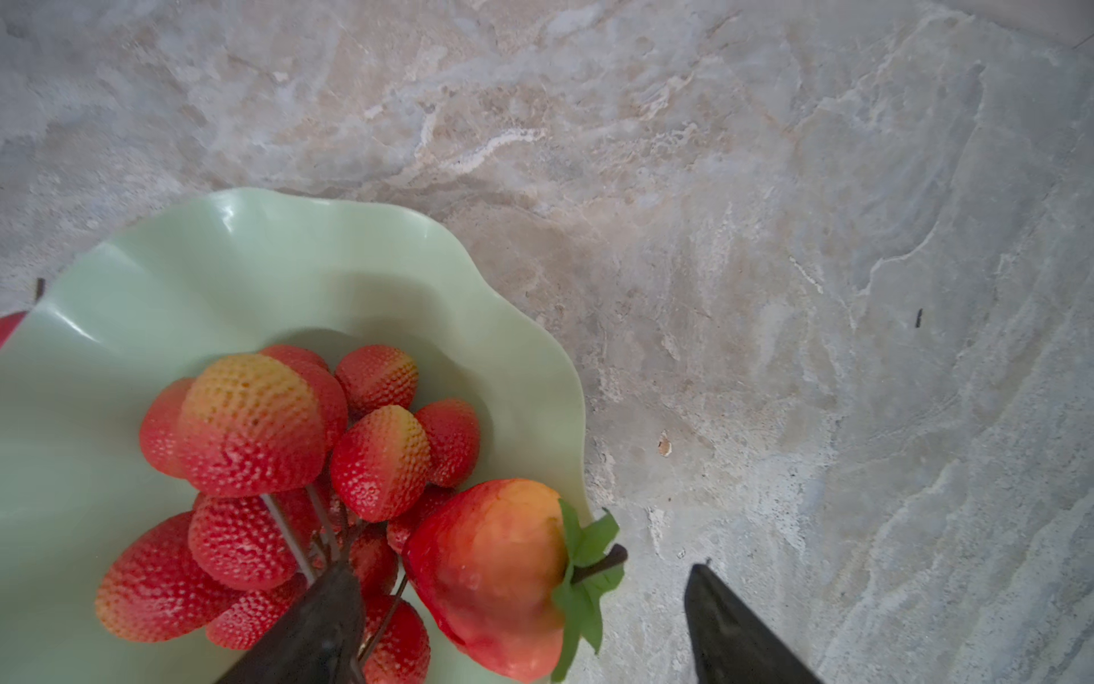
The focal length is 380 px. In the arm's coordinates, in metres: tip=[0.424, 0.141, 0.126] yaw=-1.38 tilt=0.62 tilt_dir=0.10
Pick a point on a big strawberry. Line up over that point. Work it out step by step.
Big strawberry: pixel (252, 433)
Going straight down, the gripper lands at: (531, 538)
Gap right in the picture ~ -0.078 m
Gap up in the picture ~ 0.030 m
Picture right, in the arm's axes = (cos(yaw), sin(yaw)) = (cos(-1.38), sin(-1.38)) = (0.190, -0.982)
Picture up, in the arm's axes = (-sin(yaw), cos(yaw)) = (0.982, 0.190)
Move = gap right * picture right + gap up * picture up = -0.078 * (0.190, -0.982) + 0.030 * (0.982, 0.190) = (0.015, 0.082) m
Goal = tip + move = (0.424, 0.141) + (0.015, 0.082) = (0.439, 0.223) m
Length of the move = sqrt(0.015**2 + 0.082**2) = 0.083 m
Lined up before moving (within 0.02 m)? 0.083 >= 0.02, so no
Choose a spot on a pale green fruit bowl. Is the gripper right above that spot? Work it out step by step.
Pale green fruit bowl: pixel (248, 269)
Going straight down, the gripper lands at: (531, 538)
Gap right in the picture ~ -0.119 m
Gap up in the picture ~ 0.091 m
Picture right, in the arm's axes = (cos(yaw), sin(yaw)) = (cos(-1.38), sin(-1.38)) = (0.190, -0.982)
Picture up, in the arm's axes = (-sin(yaw), cos(yaw)) = (0.982, 0.190)
Move = gap right * picture right + gap up * picture up = -0.119 * (0.190, -0.982) + 0.091 * (0.982, 0.190) = (0.067, 0.134) m
Goal = tip + move = (0.424, 0.141) + (0.067, 0.134) = (0.491, 0.275) m
Length of the move = sqrt(0.067**2 + 0.134**2) = 0.150 m
Lined up (within 0.02 m)? 0.150 >= 0.02, so no
